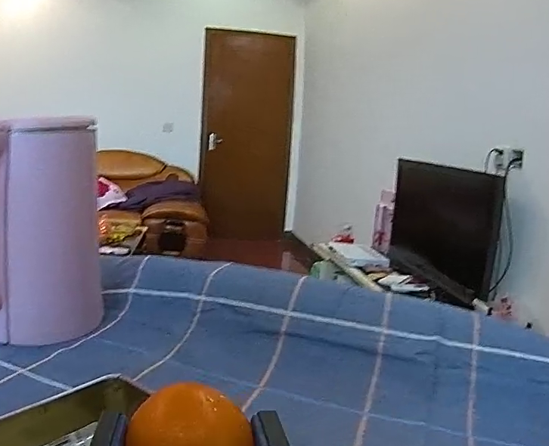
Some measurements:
At what distance from the camera does point (374,99) appear?
Options: 9.3 feet | 20.3 feet
-> 9.3 feet
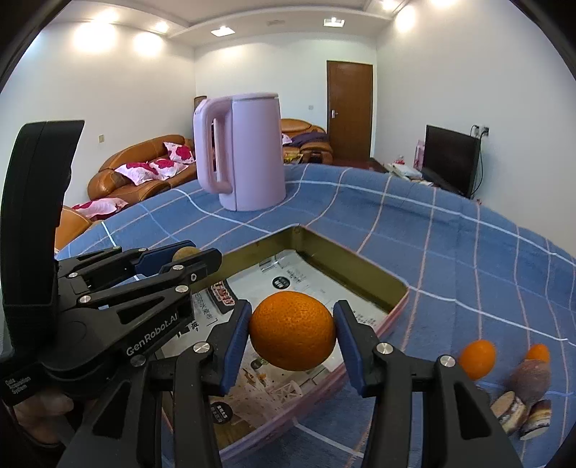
At what distance from the camera does point (177,171) appear?
Options: 7.1 feet | 15.1 feet
-> 7.1 feet
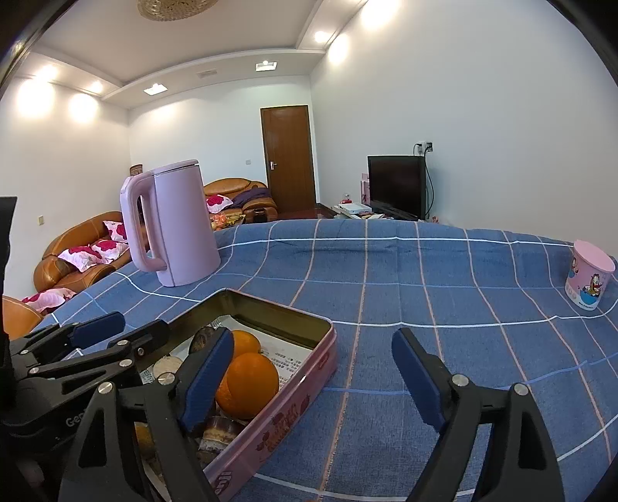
At what distance from the camera does point (321,151) appear?
Options: 25.2 feet | 12.3 feet | 51.6 feet | 6.0 feet
-> 12.3 feet
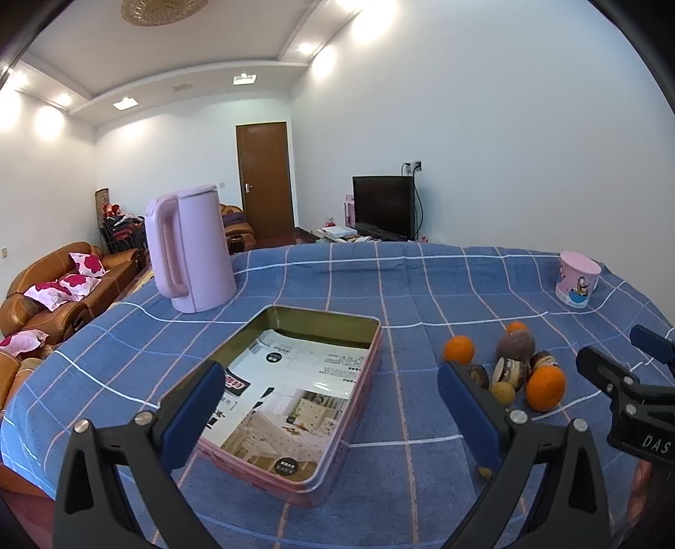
At what distance from the camera does point (318,111) appear?
Options: 14.6 feet | 9.0 feet
-> 9.0 feet
